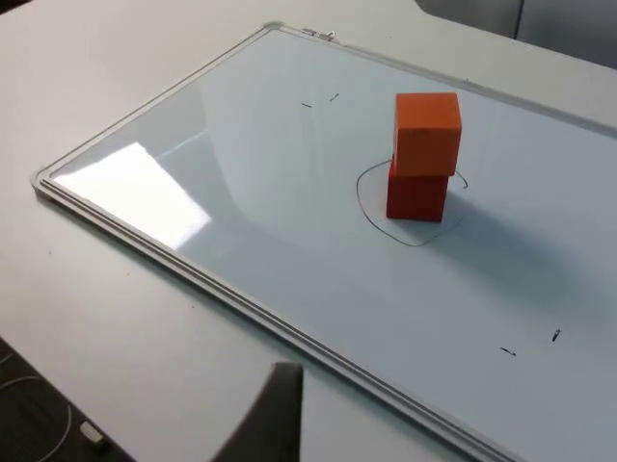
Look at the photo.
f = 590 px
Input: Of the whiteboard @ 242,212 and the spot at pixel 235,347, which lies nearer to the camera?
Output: spot at pixel 235,347
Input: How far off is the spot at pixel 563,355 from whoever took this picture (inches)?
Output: 17.1
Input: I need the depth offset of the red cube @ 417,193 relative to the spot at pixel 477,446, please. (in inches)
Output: 4.6
